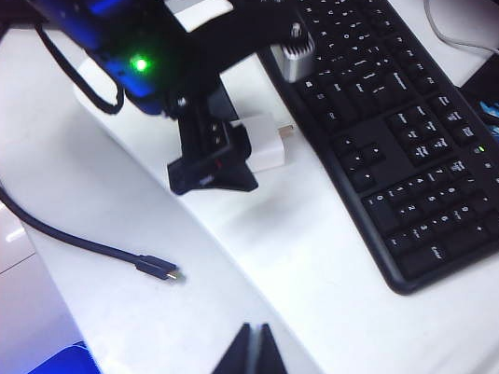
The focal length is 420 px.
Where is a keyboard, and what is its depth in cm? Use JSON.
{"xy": [431, 189], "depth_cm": 36.3}
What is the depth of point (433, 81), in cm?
41.3
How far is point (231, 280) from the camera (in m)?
0.365
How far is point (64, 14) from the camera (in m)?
0.222
